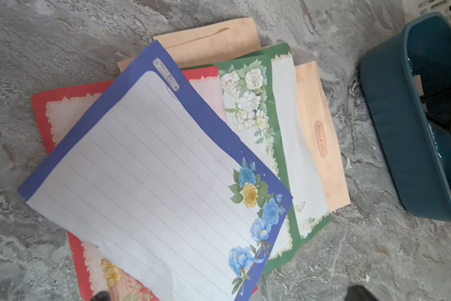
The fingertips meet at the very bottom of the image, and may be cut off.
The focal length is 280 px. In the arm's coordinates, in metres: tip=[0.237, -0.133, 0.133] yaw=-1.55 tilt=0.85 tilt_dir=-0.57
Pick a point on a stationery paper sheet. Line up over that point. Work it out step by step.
Stationery paper sheet: at (140, 182)
Spot straight below the gripper: (139, 250)
Error right in the picture ≈ -0.003 m
Error up in the picture ≈ 0.042 m
Picture right, in the arm's axes = (cos(yaw), sin(yaw)) = (cos(-1.55), sin(-1.55)) = (0.021, -1.000)
Picture up, in the arm's axes = (-sin(yaw), cos(yaw)) = (1.000, 0.021)
Move = error right * picture right + error up * picture up = -0.003 * (0.021, -1.000) + 0.042 * (1.000, 0.021) = (0.042, 0.004) m
Target = tip + move = (0.237, -0.133) + (0.042, 0.004) = (0.279, -0.129) m
Distance to move = sqrt(0.042^2 + 0.004^2) = 0.042 m
Lined up already (within 0.02 m)? 0.042 >= 0.02, so no
